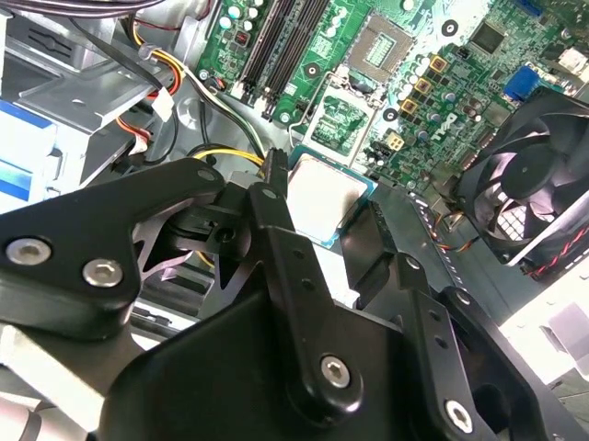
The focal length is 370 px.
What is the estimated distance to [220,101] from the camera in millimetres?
296

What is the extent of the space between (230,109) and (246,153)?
0.136 ft

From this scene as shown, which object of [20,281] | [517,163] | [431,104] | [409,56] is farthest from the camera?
[431,104]

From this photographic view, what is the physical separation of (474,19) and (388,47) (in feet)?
0.210

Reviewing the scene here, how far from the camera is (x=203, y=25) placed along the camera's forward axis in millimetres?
274

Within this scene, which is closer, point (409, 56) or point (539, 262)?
point (539, 262)

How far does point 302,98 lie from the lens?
29.7 cm

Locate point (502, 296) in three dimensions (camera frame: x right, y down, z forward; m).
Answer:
(0.137, 0.051, 0.238)

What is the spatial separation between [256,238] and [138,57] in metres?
0.230

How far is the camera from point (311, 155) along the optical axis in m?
0.142

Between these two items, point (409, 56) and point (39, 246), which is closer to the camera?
point (39, 246)

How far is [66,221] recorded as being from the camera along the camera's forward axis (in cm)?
7.1

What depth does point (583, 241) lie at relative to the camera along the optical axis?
187mm

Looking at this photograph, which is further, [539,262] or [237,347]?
[539,262]

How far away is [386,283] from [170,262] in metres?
0.067

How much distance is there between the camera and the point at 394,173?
0.332 metres

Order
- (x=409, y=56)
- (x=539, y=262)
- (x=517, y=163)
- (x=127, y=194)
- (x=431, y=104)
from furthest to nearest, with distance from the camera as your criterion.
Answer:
(x=431, y=104) → (x=409, y=56) → (x=517, y=163) → (x=539, y=262) → (x=127, y=194)

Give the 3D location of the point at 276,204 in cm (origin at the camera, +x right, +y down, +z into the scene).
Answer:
(-0.5, -0.4, 10.9)

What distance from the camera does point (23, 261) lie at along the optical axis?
0.060m

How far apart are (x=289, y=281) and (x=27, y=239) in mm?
49

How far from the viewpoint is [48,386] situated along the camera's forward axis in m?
0.061

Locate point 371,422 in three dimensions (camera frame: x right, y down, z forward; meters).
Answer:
(0.014, 0.037, 0.065)

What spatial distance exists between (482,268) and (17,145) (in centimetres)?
28.6
